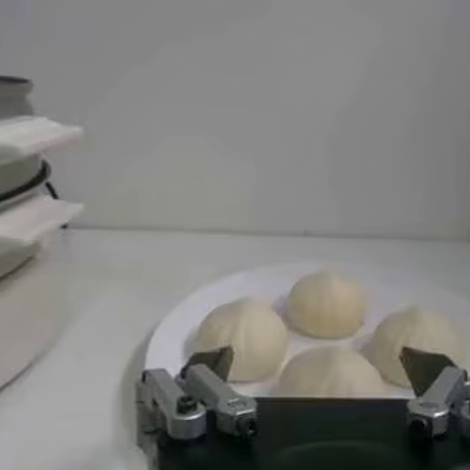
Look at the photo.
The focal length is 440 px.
Does the baozi measure less than 3.3 centimeters from side to side?
[1] No
[2] Yes
-> 1
